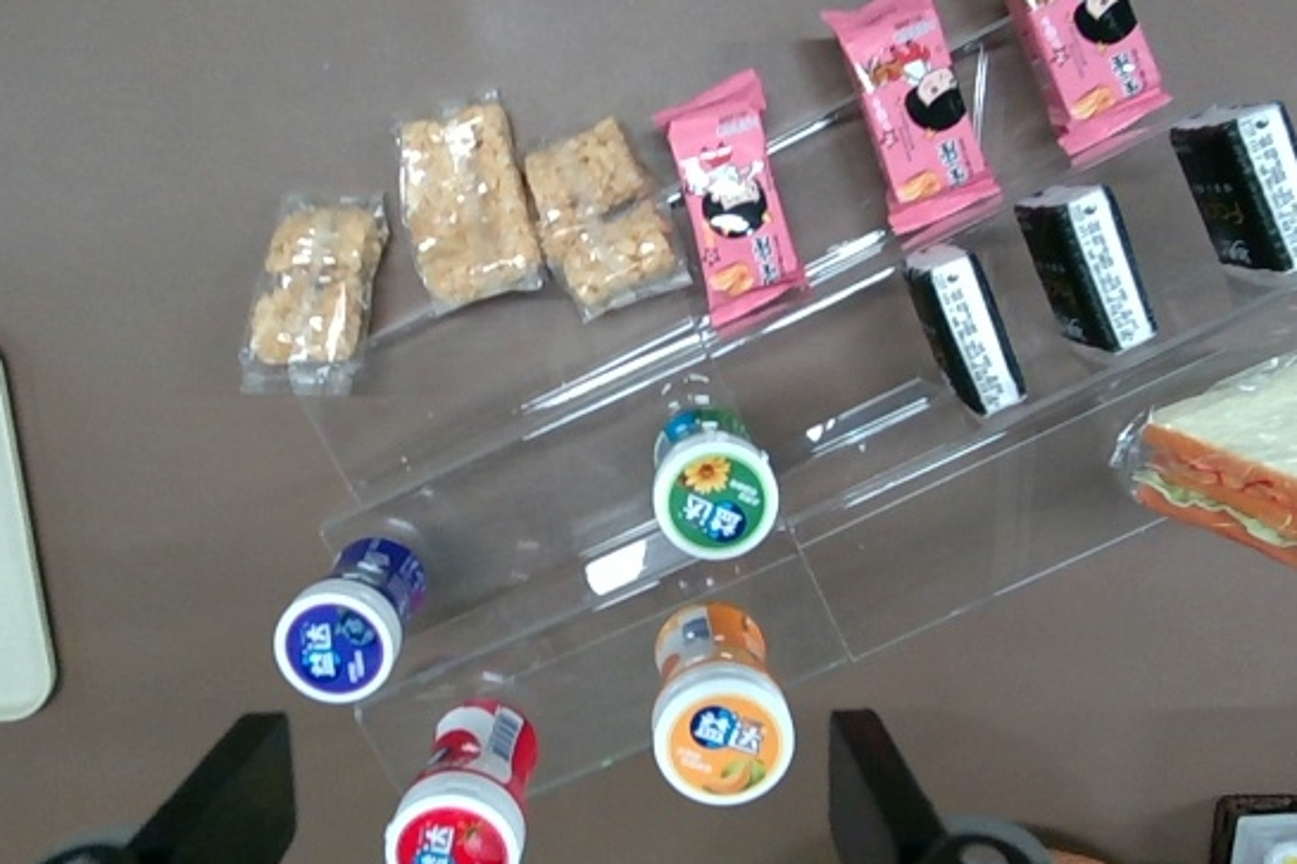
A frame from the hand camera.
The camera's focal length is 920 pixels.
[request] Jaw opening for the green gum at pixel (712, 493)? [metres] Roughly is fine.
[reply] 0.05 m
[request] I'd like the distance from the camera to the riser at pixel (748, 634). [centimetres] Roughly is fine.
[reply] 42 cm
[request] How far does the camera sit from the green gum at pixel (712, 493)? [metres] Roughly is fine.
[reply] 0.40 m
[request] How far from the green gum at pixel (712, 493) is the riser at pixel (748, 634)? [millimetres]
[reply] 69 mm
